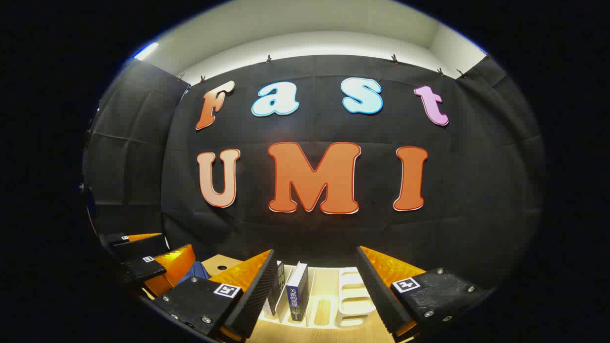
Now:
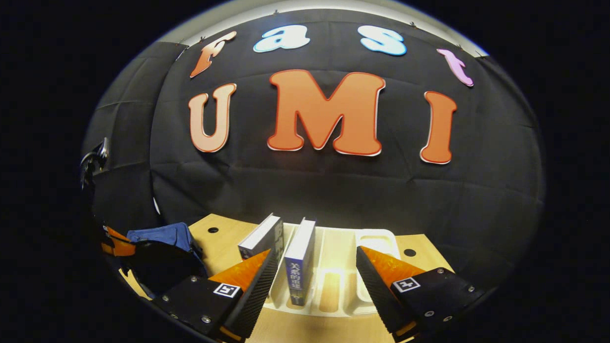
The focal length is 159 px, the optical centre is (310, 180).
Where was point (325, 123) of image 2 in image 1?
[313, 190]
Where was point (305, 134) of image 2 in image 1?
[298, 199]
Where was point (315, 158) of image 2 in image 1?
[306, 216]
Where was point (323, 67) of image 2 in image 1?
[310, 137]
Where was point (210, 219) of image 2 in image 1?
[219, 259]
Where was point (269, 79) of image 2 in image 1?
[267, 150]
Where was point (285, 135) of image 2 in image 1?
[283, 201]
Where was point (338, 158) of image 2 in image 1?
[325, 216]
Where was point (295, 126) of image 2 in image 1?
[289, 193]
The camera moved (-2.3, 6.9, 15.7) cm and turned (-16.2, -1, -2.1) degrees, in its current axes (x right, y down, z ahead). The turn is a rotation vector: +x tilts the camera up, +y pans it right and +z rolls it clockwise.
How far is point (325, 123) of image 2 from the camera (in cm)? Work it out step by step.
Same point in image 1: (313, 190)
Lens distortion: too large to triangulate
Depth by eye: about 47.0 cm
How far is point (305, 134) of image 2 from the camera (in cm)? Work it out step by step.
Same point in image 1: (298, 199)
Lens distortion: too large to triangulate
Depth by eye: about 49.7 cm
